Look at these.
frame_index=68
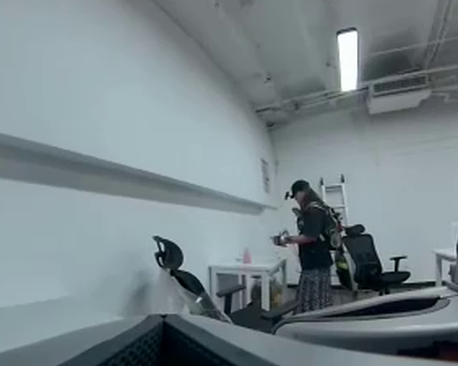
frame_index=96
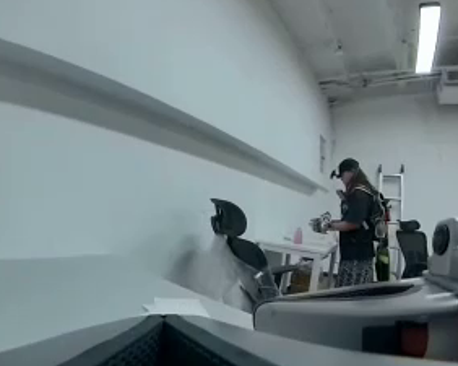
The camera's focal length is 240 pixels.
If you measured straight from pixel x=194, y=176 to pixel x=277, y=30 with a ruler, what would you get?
1.93 metres
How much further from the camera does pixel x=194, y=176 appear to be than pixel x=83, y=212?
0.62 metres
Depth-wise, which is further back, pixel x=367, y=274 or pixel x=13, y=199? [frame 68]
Pixel x=367, y=274
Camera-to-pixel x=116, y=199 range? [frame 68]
1.40 metres
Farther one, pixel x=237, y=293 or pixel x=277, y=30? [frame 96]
Pixel x=277, y=30
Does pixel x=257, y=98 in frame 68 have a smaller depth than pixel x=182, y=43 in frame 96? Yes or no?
No
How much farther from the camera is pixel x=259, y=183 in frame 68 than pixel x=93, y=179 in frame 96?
2.75 metres
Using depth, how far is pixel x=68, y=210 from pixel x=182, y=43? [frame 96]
1.02 metres
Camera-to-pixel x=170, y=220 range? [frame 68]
1.89 metres
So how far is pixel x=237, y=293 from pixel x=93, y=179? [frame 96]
0.89 metres
